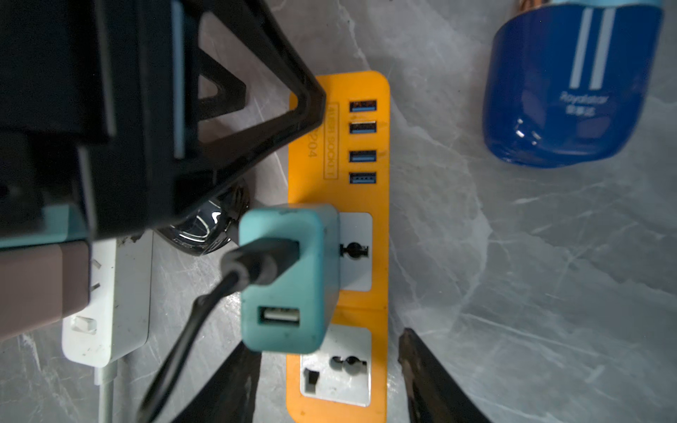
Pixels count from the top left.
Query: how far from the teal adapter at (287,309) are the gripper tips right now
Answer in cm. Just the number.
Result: 3.1
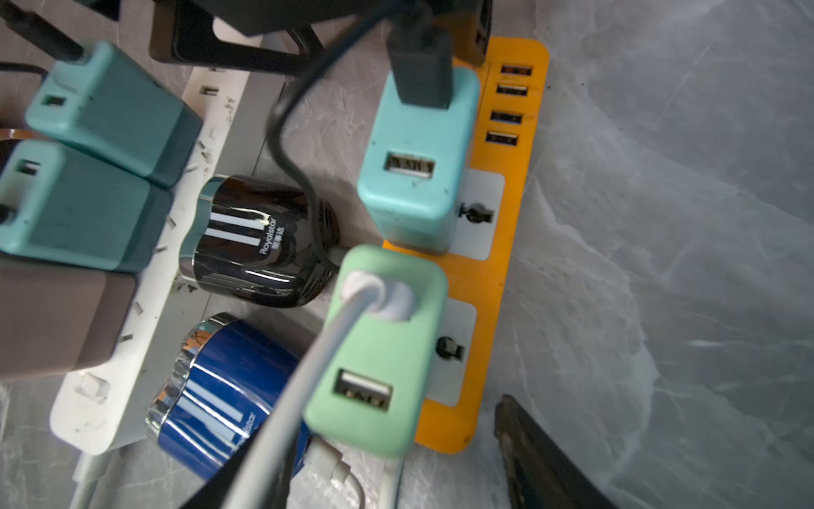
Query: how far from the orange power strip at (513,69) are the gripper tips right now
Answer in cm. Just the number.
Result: 13.7
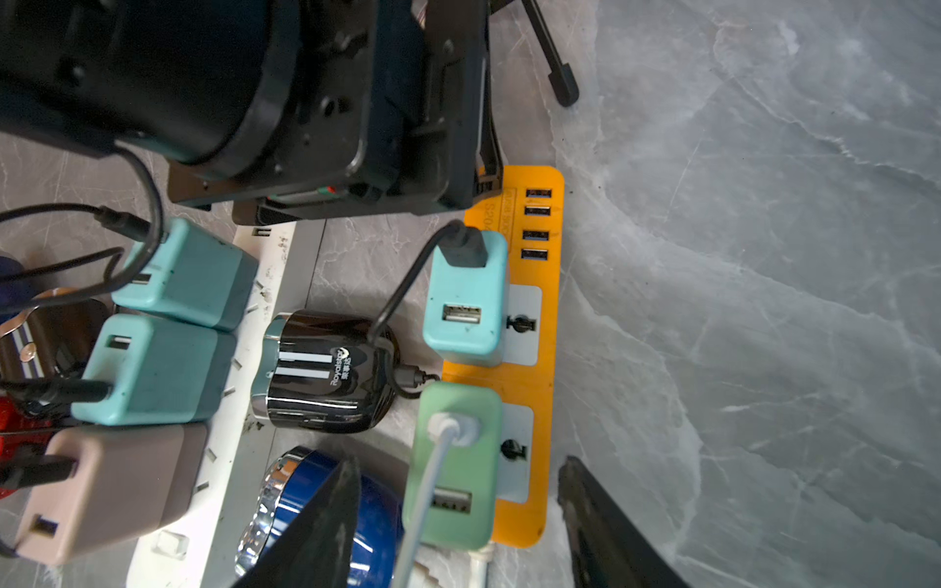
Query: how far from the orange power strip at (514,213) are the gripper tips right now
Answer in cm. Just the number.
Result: 11.3
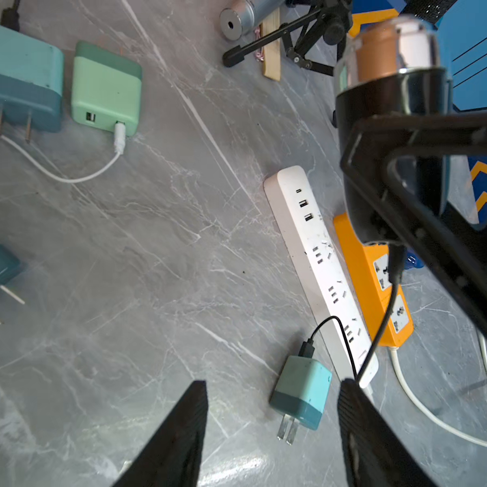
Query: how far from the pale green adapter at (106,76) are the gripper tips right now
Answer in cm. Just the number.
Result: 21.5
